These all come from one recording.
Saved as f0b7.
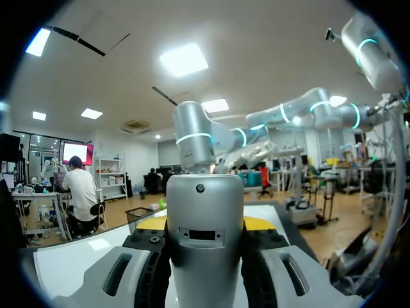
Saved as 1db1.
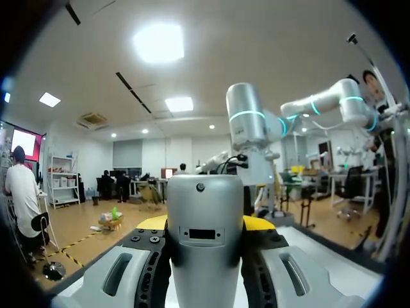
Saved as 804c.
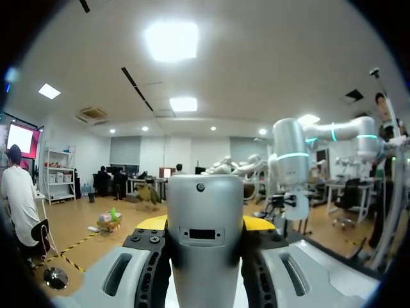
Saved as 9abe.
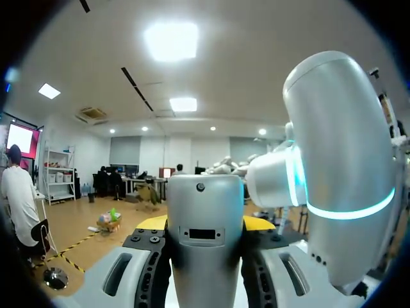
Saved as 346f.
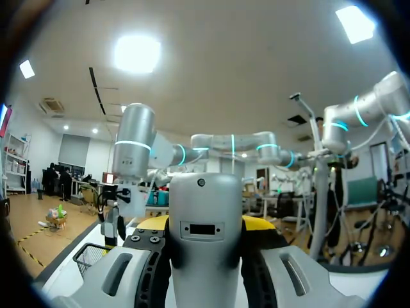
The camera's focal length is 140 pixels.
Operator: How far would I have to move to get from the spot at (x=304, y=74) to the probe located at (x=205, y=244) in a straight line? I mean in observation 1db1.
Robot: 9.5 feet
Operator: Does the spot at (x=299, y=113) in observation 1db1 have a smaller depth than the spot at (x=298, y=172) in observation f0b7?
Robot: yes
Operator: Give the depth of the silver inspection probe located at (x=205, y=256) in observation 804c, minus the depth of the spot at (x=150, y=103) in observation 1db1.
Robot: -8.9 feet
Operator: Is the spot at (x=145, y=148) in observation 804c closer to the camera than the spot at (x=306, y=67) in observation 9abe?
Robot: no
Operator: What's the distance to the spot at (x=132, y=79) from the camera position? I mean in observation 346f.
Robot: 5.8 feet
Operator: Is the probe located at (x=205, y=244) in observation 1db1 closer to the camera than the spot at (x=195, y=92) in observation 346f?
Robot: yes
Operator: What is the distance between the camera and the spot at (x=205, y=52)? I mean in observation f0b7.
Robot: 5.1 feet
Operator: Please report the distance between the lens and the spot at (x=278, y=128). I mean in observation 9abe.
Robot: 13.8 feet
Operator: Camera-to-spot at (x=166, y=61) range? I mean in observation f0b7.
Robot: 5.1 feet
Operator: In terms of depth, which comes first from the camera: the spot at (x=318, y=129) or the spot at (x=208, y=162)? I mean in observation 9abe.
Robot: the spot at (x=318, y=129)
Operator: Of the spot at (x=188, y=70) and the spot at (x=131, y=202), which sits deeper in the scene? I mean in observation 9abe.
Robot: the spot at (x=131, y=202)
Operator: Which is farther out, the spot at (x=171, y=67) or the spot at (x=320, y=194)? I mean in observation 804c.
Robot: the spot at (x=320, y=194)
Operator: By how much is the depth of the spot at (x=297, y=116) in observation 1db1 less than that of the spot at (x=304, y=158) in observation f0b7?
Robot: 11.8 feet
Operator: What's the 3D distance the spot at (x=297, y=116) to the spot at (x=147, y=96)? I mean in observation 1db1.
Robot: 9.3 feet
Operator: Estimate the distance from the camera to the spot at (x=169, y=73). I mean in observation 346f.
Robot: 5.8 feet
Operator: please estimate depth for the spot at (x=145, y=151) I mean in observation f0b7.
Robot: 18.6 feet
